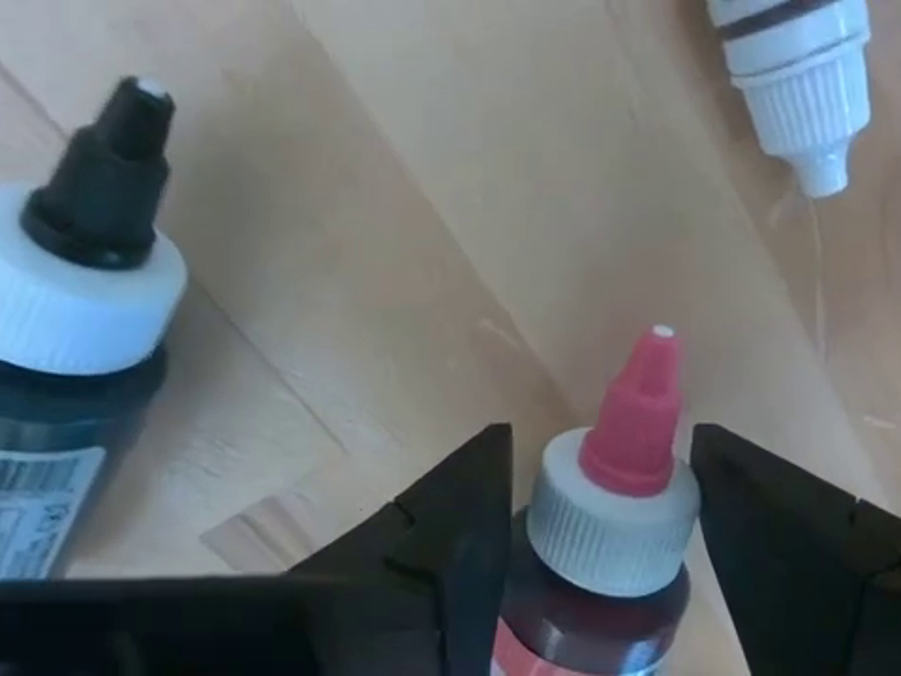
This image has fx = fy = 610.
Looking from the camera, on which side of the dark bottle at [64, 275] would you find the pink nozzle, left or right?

Right.

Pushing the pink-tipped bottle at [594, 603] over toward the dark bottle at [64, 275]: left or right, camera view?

Left.

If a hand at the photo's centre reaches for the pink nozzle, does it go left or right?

Right.

